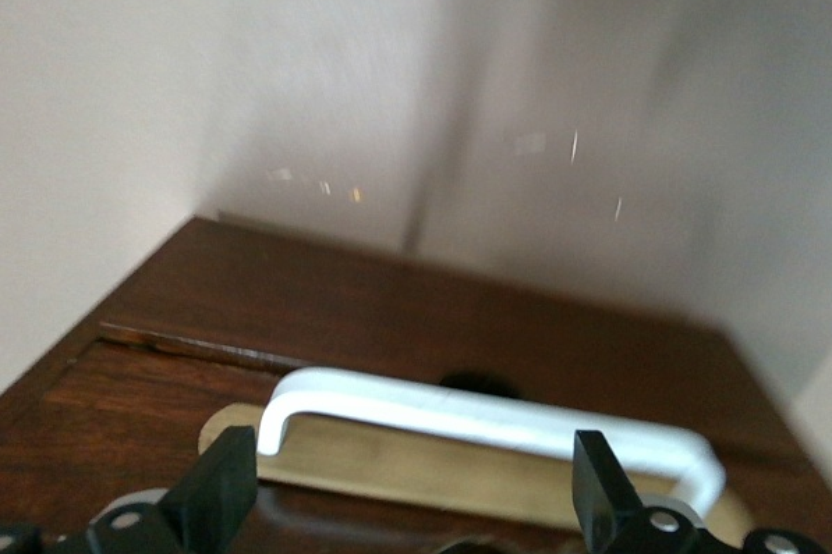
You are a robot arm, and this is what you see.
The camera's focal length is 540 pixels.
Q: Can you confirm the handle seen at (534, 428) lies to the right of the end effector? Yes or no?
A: yes
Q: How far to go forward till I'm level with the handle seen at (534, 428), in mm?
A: about 15 millimetres
